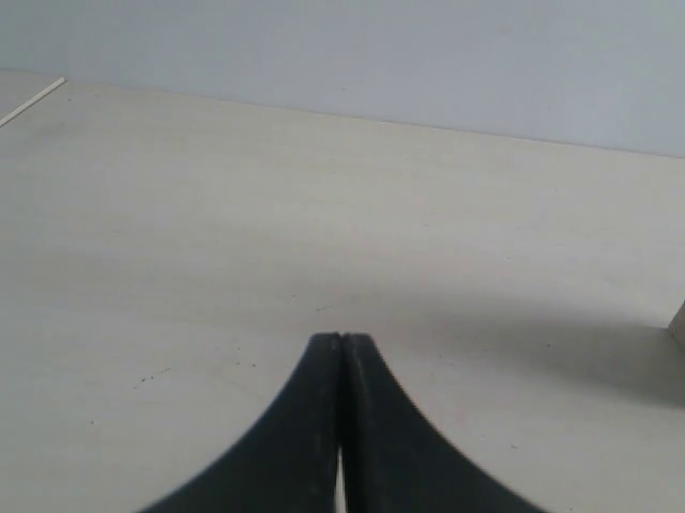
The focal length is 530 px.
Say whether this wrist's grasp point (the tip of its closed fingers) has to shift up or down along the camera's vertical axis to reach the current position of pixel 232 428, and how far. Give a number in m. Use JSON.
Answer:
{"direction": "down", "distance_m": 0.074}

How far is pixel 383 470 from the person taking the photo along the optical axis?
2.64 inches

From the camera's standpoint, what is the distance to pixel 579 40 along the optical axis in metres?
0.579

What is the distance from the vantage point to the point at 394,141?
61.0 centimetres

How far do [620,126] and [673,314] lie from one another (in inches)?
11.93

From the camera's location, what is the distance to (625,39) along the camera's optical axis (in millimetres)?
575

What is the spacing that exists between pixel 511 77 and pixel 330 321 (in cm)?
39.9

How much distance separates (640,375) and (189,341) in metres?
0.294

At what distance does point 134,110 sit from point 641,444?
567mm

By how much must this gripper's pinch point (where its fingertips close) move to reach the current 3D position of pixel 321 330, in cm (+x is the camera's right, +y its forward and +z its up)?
(-1.4, 23.3, -3.4)

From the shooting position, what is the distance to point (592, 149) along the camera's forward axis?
651mm

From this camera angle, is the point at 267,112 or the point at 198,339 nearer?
the point at 198,339

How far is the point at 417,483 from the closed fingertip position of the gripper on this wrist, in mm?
56

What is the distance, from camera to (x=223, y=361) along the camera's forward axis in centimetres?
32.3

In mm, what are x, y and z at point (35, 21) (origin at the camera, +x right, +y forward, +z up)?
(-348, 607, 241)

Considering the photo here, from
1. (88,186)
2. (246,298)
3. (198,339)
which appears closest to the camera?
(198,339)

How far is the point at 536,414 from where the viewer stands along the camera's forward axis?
1.032 feet

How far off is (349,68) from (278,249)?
0.290 m

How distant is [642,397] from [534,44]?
0.400 meters

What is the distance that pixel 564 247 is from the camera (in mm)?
469

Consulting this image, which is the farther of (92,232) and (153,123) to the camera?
(153,123)

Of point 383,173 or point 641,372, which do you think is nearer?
point 641,372

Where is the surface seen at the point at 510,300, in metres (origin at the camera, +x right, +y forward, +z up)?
(0.128, 0.399, -0.051)

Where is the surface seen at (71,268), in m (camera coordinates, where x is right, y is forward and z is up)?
(-0.191, 0.376, -0.026)

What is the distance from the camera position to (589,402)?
0.327 m

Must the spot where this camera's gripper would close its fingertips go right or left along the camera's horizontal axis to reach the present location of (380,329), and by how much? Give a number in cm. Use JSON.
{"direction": "right", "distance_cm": 2.6}

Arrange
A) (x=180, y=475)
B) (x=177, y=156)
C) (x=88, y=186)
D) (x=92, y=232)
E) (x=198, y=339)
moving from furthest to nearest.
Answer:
(x=177, y=156)
(x=88, y=186)
(x=92, y=232)
(x=198, y=339)
(x=180, y=475)
